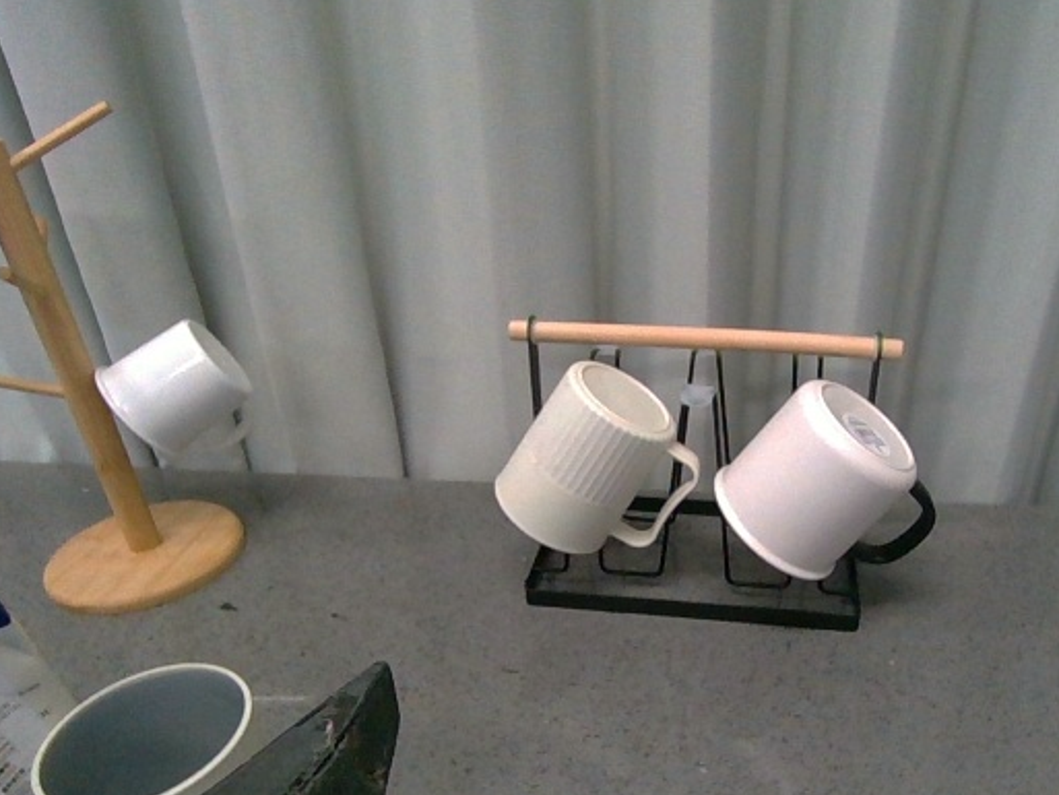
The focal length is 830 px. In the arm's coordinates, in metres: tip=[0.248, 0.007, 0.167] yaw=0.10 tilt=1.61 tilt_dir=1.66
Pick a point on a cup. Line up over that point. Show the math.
Cup: at (141, 754)
Spot straight below the gripper: below the picture
Error right in the picture: about -0.244 m
Error up in the picture: about 0.194 m
Picture right, in the arm's axes = (cos(yaw), sin(yaw)) = (cos(0.10), sin(0.10)) = (0.995, 0.100)
Picture up, in the arm's axes = (-sin(yaw), cos(yaw)) = (-0.100, 0.995)
Move = error right * picture right + error up * picture up = -0.244 * (0.995, 0.100) + 0.194 * (-0.100, 0.995) = (-0.262, 0.169) m
New position = tip + move = (0.248, 0.007) + (-0.262, 0.169) = (-0.014, 0.176) m
Length of the move = sqrt((-0.262)^2 + 0.169^2) = 0.312 m
Already lined up (within 0.02 m)? 0.312 >= 0.02, so no
